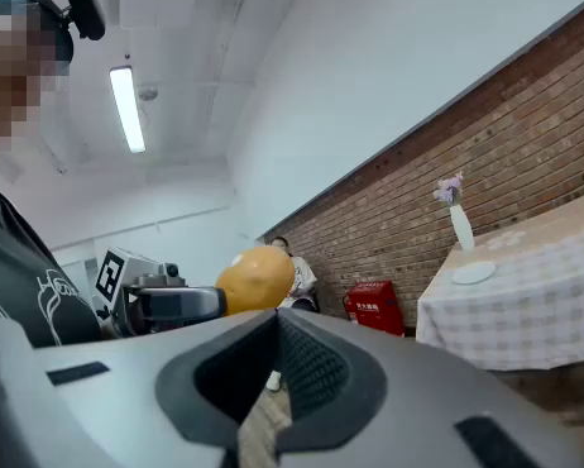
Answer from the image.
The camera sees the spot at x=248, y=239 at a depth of 3.31 metres.
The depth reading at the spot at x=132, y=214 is 2.46 metres.
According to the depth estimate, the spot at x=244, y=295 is 0.17 metres from the camera.
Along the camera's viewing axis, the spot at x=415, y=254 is 1.27 metres out.
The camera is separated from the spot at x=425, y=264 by 1.22 metres.
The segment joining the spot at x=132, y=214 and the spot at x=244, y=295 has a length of 3.41 metres.
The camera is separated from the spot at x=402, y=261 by 1.37 metres.
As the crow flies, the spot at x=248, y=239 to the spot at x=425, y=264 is 2.70 metres.
